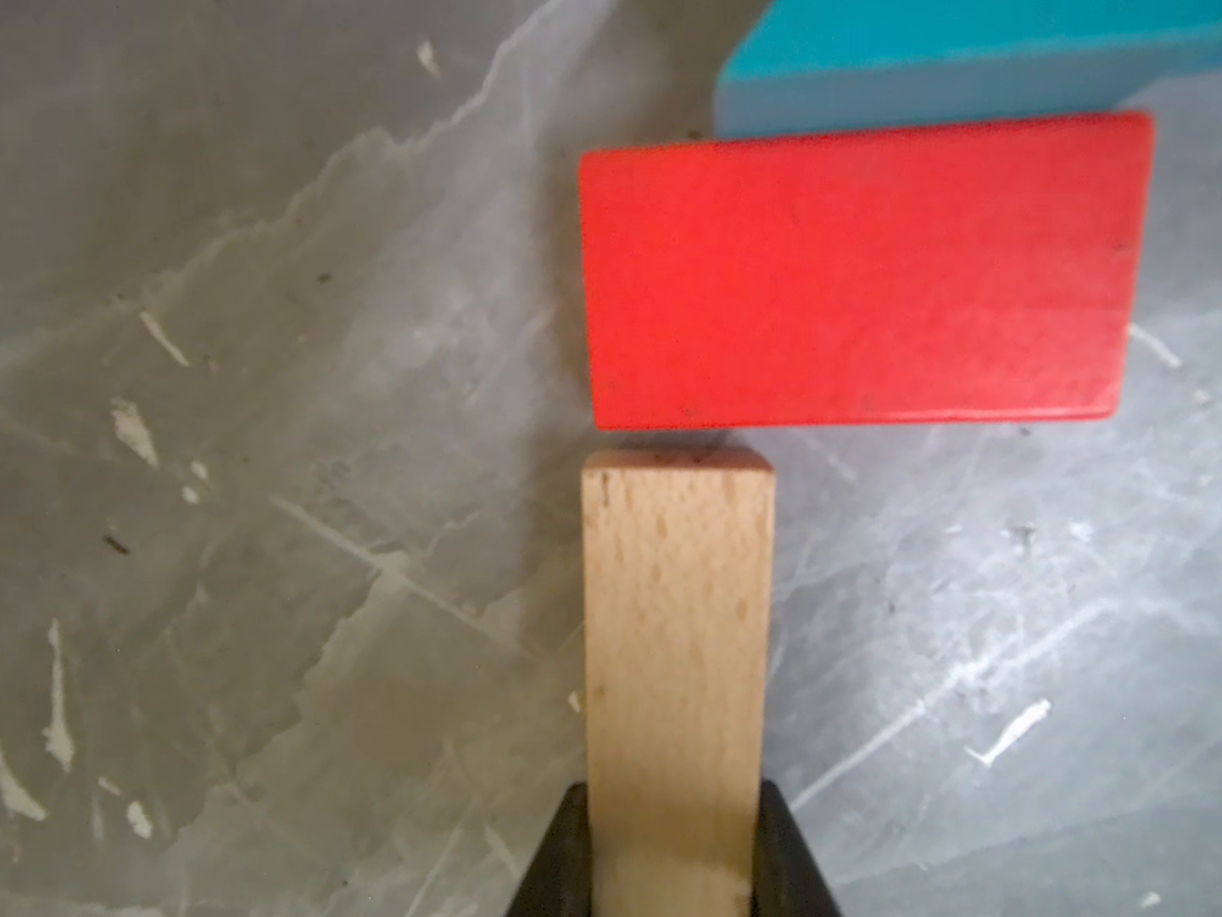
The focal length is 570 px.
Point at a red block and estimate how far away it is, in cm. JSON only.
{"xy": [878, 277], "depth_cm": 6.3}
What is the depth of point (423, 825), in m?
0.106
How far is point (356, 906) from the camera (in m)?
0.112
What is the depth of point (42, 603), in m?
0.104
